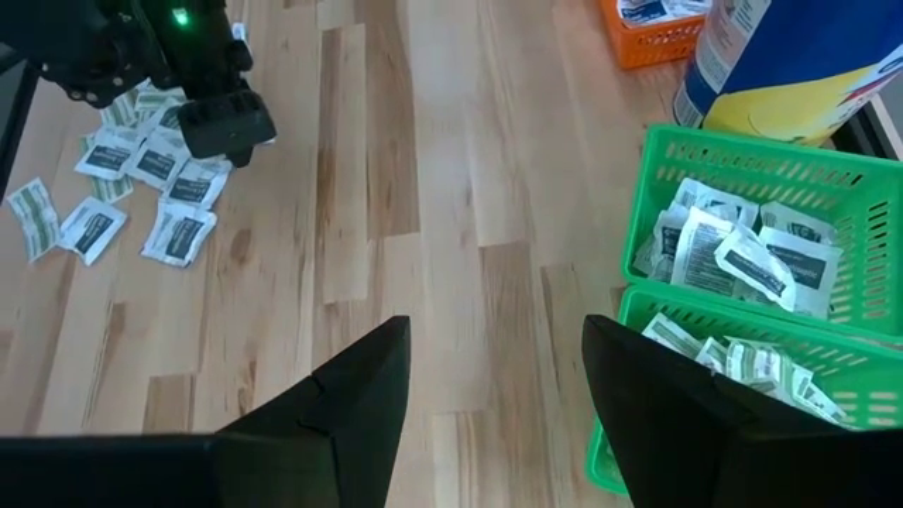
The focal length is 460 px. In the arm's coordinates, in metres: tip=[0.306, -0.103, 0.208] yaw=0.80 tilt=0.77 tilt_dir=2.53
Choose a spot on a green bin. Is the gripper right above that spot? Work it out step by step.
Green bin: pixel (854, 366)
Where the gripper would land: (524, 404)
Gap right in the picture ≈ 0.188 m
Gap up in the picture ≈ 0.016 m
Picture right, in the arm's axes = (cos(yaw), sin(yaw)) = (cos(0.80), sin(0.80)) = (0.697, 0.717)
Picture up, in the arm's axes = (-sin(yaw), cos(yaw)) = (-0.717, 0.697)
Move = gap right × picture right + gap up × picture up = 0.188 × (0.697, 0.717) + 0.016 × (-0.717, 0.697) = (0.120, 0.146) m
Goal = tip + move = (0.306, -0.103) + (0.120, 0.146) = (0.426, 0.043) m
Length of the move = √(0.120² + 0.146²) = 0.189 m
Lined up (within 0.02 m)? 0.189 ≥ 0.02, so no
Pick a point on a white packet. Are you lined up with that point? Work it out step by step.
White packet: pixel (92, 226)
Where the gripper would land: (524, 404)
Gap right in the picture ≈ -0.374 m
Gap up in the picture ≈ 0.151 m
Picture right, in the arm's axes = (cos(yaw), sin(yaw)) = (cos(0.80), sin(0.80)) = (0.697, 0.717)
Picture up, in the arm's axes = (-sin(yaw), cos(yaw)) = (-0.717, 0.697)
Move = gap right × picture right + gap up × picture up = -0.374 × (0.697, 0.717) + 0.151 × (-0.717, 0.697) = (-0.369, -0.163) m
Goal = tip + move = (0.306, -0.103) + (-0.369, -0.163) = (-0.063, -0.266) m
Length of the move = √((-0.369)² + (-0.163)²) = 0.403 m
Lined up (within 0.02 m)? 0.403 ≥ 0.02, so no
